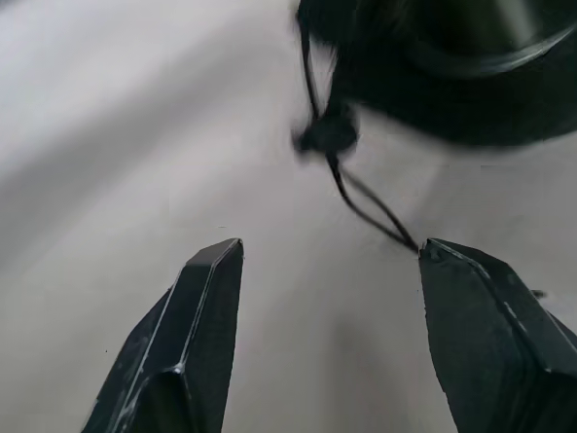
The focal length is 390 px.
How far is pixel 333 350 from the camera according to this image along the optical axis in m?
0.102

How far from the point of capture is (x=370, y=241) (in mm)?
126

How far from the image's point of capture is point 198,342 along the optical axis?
6.4cm

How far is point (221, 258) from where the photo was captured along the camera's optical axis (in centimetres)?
8.0

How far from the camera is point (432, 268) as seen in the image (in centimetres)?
9.1

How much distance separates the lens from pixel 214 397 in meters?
0.071

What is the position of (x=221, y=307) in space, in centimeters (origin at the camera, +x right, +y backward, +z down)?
(-1.3, -7.7, 1.8)

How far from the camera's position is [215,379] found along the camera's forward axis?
0.236 feet

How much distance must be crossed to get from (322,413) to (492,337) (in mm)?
45

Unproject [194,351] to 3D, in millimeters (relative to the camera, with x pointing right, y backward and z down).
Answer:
(-15, -62, 22)

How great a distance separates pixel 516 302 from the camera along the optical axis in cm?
6.5

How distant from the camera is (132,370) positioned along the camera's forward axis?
59 mm

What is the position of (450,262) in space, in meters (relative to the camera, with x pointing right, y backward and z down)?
(0.035, -0.082, 0.010)

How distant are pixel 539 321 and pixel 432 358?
1.13 inches
